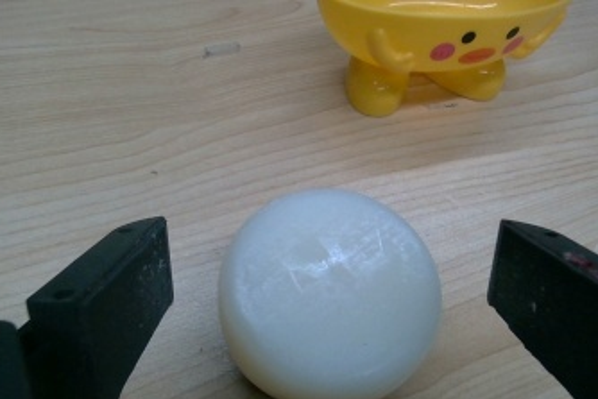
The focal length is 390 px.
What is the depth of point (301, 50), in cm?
22.6
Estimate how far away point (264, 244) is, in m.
0.112
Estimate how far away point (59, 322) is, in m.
0.062
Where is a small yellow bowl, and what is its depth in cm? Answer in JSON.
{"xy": [448, 40], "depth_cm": 15.7}
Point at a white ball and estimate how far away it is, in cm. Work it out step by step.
Pixel: (332, 285)
Opposite edges: (219, 300), (439, 300)
Apparent size = 439 − 219 = 220 px
Actual size ≈ 6.2 cm
Distance = focal length × actual size ÷ apparent size = 390 × 6.2 ÷ 220 = 11.0 cm
